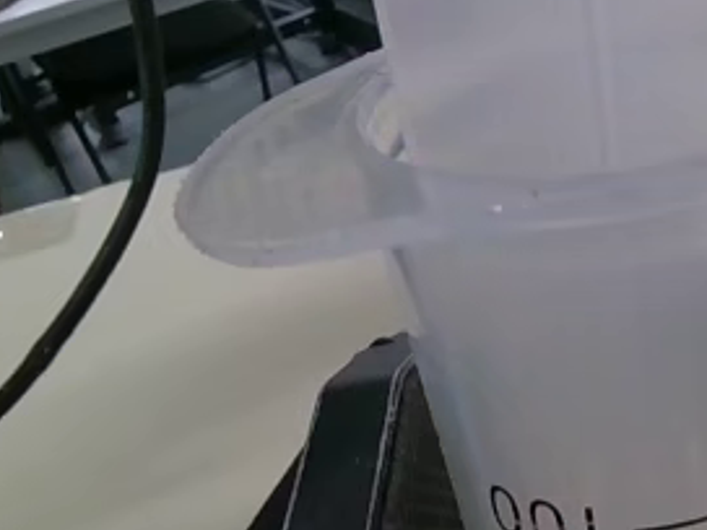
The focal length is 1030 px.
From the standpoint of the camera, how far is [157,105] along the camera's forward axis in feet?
0.79

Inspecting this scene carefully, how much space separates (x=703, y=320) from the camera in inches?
2.54

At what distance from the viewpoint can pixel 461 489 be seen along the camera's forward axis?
0.08 metres

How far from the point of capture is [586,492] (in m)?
0.07

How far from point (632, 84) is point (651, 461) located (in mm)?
26

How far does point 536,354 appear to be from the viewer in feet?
0.22

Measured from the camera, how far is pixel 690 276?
2.49 inches

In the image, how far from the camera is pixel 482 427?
2.90 inches

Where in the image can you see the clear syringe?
(609, 448)

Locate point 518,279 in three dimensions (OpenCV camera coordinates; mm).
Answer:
(11, 1, 66)

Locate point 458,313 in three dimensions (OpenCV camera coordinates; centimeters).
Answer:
(0.7, 0.3, 7.0)

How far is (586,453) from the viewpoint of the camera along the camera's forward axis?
0.07 m
